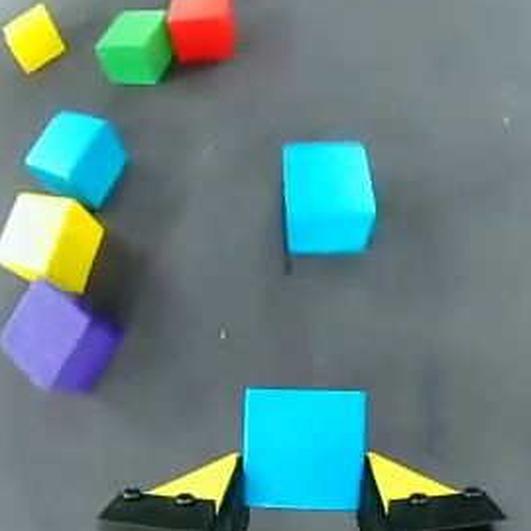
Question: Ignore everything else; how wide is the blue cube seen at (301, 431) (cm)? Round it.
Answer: My estimate is 3 cm.

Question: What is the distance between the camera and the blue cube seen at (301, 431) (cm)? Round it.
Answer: Roughly 10 cm from the viewpoint.

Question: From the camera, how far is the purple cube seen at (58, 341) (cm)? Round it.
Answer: Maybe 12 cm.

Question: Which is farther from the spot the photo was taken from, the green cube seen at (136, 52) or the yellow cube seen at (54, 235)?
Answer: It would be the green cube.

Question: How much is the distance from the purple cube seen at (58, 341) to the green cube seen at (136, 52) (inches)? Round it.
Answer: ~6 in

